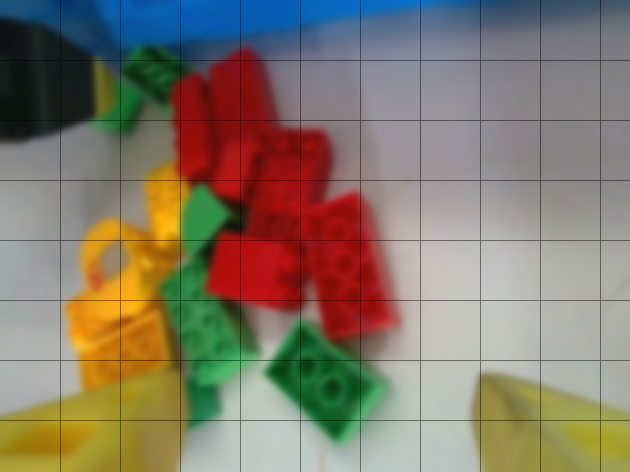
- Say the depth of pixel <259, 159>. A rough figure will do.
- 25 cm.
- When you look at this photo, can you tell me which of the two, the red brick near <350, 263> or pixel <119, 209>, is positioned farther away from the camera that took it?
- Pixel <119, 209>.
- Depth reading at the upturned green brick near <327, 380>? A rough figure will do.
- 20 cm.
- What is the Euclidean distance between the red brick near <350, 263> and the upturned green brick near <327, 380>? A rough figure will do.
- 5 cm.
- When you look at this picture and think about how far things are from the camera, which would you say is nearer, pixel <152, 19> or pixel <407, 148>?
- Pixel <407, 148>.
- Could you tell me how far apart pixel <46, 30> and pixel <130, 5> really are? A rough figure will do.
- 5 cm.
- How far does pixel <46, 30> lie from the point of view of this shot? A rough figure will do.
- 24 cm.
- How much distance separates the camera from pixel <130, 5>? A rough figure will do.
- 27 cm.
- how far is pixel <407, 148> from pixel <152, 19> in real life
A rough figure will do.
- 18 cm.
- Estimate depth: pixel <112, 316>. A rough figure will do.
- 25 cm.
